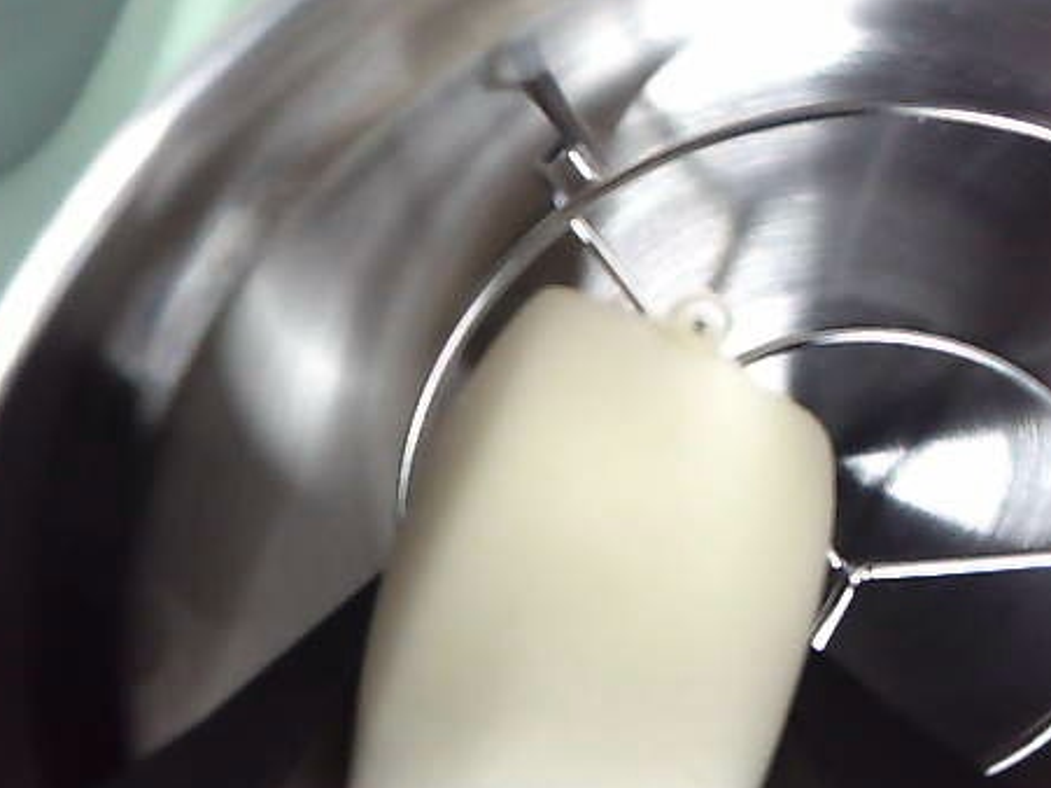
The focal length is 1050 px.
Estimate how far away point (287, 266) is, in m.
0.119
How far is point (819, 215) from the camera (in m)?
0.139
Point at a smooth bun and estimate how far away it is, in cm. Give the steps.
Location: (586, 618)
Opposite edges: (392, 561), (796, 687)
Span in the image = sqrt((796 - 392)**2 + (687 - 561)**2) = 423 px
Physical span ~ 3.4 cm
Depth = focal length * physical span / span in the image = 1050 * 3.4 / 423 = 8.4 cm
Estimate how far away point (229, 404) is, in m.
0.125
